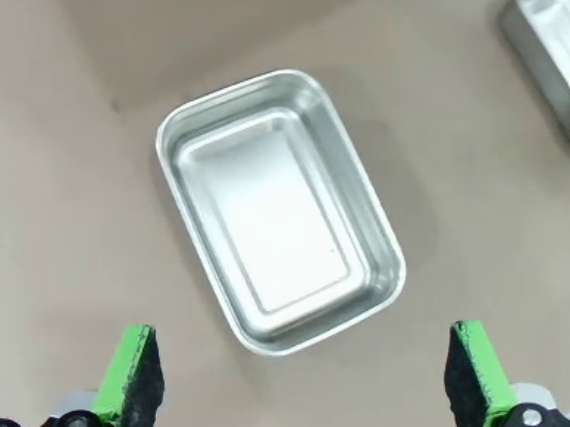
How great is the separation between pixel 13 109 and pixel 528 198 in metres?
0.451

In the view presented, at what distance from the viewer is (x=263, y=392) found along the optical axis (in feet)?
1.276

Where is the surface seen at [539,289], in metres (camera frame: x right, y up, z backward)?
(0.226, -0.070, -0.433)

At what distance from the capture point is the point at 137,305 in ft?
1.265

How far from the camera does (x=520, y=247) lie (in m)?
0.436

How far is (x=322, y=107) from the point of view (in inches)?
14.85

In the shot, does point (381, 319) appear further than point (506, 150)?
No

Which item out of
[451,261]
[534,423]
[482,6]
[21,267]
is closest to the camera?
[534,423]

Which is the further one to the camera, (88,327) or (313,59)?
(313,59)

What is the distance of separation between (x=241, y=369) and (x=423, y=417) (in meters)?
0.154

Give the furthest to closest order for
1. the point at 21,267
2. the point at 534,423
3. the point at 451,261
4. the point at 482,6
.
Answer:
the point at 482,6
the point at 451,261
the point at 21,267
the point at 534,423

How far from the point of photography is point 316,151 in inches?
16.57

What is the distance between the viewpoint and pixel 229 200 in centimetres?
40.6

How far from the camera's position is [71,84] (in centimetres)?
40.4

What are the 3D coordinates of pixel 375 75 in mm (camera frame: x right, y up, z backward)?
(78, 118, -441)

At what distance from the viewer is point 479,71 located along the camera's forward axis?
0.457 meters

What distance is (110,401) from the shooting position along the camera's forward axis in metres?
0.104

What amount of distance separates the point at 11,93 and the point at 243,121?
198 mm

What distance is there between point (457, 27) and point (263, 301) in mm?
306

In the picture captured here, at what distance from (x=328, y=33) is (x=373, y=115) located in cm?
8.3

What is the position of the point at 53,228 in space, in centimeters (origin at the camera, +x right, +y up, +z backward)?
(-17.9, -1.3, -38.5)

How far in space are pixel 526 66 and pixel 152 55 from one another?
0.349 m

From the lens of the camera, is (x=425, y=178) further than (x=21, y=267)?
Yes
